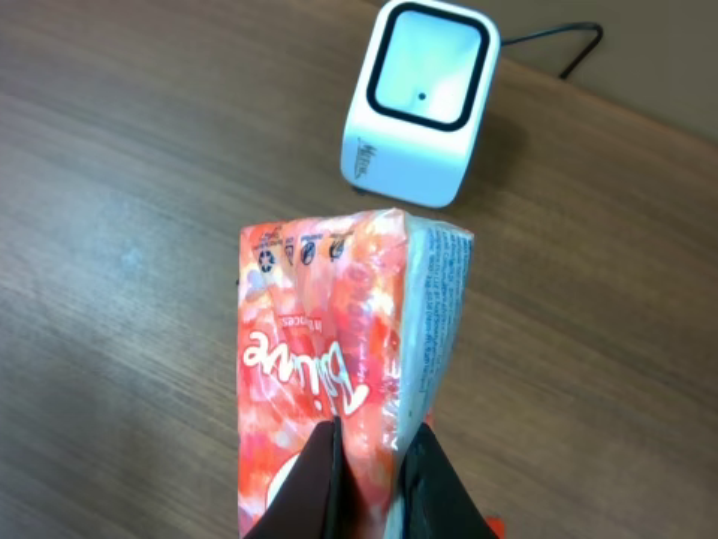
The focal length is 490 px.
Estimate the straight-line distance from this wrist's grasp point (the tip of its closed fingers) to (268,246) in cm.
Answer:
4.9

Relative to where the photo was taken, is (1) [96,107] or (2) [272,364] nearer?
(2) [272,364]

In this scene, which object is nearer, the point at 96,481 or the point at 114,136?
the point at 96,481

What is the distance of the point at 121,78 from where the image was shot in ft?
1.349

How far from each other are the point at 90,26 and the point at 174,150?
160 mm

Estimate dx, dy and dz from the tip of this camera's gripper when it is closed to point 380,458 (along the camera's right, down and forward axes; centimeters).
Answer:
(0.0, -0.4, -1.5)

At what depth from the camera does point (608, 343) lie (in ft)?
1.114

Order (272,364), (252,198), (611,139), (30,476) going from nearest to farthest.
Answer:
(272,364) < (30,476) < (252,198) < (611,139)

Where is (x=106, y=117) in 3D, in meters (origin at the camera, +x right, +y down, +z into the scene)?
(-0.202, -0.122, 0.395)

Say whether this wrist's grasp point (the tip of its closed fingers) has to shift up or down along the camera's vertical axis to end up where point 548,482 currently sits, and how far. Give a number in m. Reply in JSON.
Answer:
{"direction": "down", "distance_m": 0.100}

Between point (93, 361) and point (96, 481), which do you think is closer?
point (96, 481)

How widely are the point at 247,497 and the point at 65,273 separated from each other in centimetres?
30.0

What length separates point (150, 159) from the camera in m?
0.381

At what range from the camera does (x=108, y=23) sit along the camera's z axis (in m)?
0.436

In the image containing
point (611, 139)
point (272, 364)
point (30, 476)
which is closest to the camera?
point (272, 364)

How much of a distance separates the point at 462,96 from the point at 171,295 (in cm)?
24.2

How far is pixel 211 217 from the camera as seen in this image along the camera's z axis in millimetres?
363

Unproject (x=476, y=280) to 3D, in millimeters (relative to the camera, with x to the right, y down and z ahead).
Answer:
(87, 8, 354)

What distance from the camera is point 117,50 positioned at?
1.390 ft

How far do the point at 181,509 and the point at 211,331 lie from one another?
0.355ft

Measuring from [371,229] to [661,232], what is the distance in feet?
1.244

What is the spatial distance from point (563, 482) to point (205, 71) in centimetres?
41.8

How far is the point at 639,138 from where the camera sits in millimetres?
415

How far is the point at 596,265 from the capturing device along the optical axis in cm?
36.4

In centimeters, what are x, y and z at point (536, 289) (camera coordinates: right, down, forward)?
(13.1, 1.5, 35.3)

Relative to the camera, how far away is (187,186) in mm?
374

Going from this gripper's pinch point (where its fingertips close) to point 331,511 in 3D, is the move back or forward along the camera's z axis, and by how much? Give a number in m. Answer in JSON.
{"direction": "back", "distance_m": 0.029}
